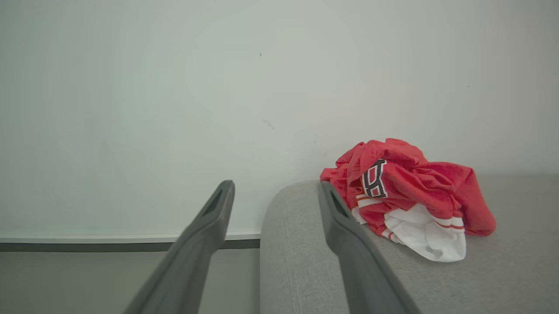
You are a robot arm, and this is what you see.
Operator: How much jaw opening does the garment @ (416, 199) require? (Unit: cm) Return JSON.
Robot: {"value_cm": 11.3}
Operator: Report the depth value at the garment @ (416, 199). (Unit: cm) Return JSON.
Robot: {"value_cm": 24.3}
